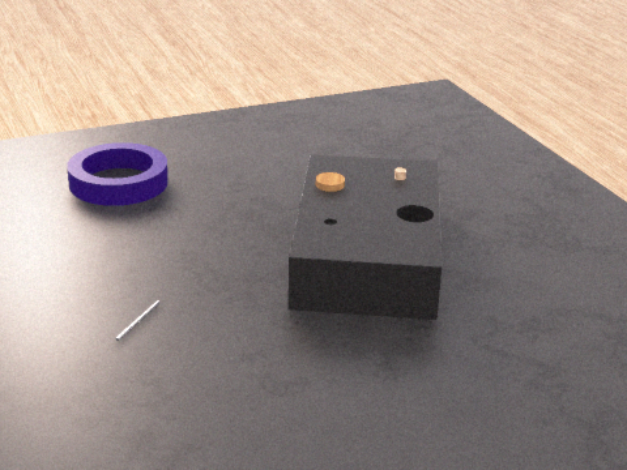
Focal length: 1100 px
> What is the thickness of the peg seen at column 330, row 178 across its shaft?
roughly 2.8cm
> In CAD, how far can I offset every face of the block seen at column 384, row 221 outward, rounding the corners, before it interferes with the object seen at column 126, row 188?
roughly 15.4cm
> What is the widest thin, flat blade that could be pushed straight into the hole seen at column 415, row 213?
roughly 3.4cm
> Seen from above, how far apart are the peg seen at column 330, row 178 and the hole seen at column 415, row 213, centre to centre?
roughly 9.6cm
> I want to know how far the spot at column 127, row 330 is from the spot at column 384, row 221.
roughly 25.3cm
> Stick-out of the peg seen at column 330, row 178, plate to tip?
roughly 0.7cm
